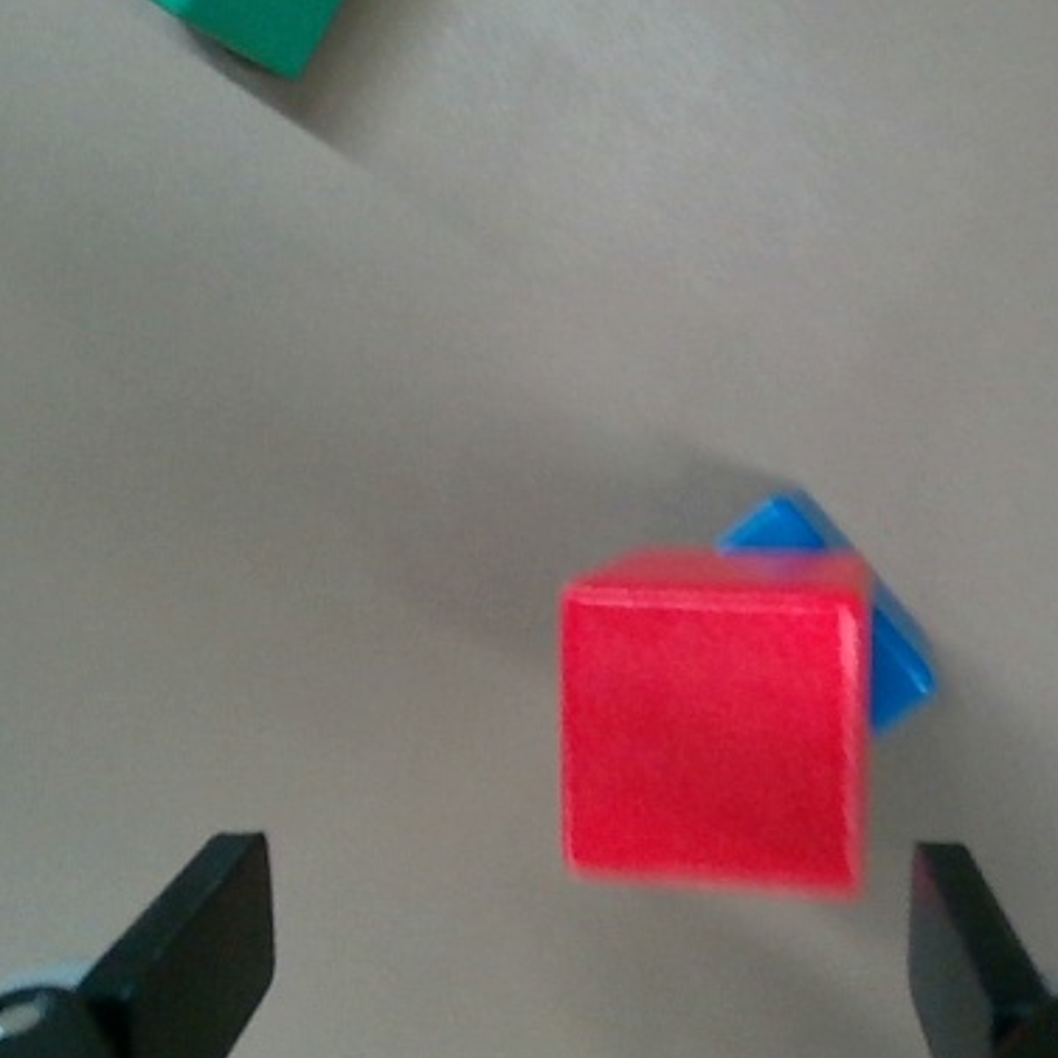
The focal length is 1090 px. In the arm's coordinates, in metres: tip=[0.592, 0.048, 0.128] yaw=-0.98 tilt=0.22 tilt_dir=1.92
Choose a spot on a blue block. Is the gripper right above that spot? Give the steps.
Blue block: at (789, 521)
Going straight down, the gripper lands at: (635, 815)
Error right in the image ≈ 0.018 m
Error up in the image ≈ 0.042 m
Image right, in the arm's axes = (cos(yaw), sin(yaw)) = (cos(-0.98), sin(-0.98)) = (0.557, -0.830)
Image up, in the arm's axes = (-sin(yaw), cos(yaw)) = (0.830, 0.557)
Move = error right × image right + error up × image up = 0.018 × (0.557, -0.830) + 0.042 × (0.830, 0.557) = (0.045, 0.008) m
New position = tip + move = (0.592, 0.048) + (0.045, 0.008) = (0.637, 0.056) m
Distance to move = √(0.045² + 0.008²) = 0.046 m
Lined up (within 0.02 m)? 0.046 ≥ 0.02, so no
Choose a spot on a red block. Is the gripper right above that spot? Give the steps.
Red block: at (713, 671)
Going straight down, the gripper lands at: (635, 815)
Error right in the image ≈ 0.014 m
Error up in the image ≈ 0.026 m
Image right, in the arm's axes = (cos(yaw), sin(yaw)) = (cos(-0.98), sin(-0.98)) = (0.557, -0.830)
Image up, in the arm's axes = (-sin(yaw), cos(yaw)) = (0.830, 0.557)
Move = error right × image right + error up × image up = 0.014 × (0.557, -0.830) + 0.026 × (0.830, 0.557) = (0.029, 0.003) m
New position = tip + move = (0.592, 0.048) + (0.029, 0.003) = (0.621, 0.051) m
Distance to move = √(0.029² + 0.003²) = 0.029 m
Lined up (within 0.02 m)? 0.029 ≥ 0.02, so no
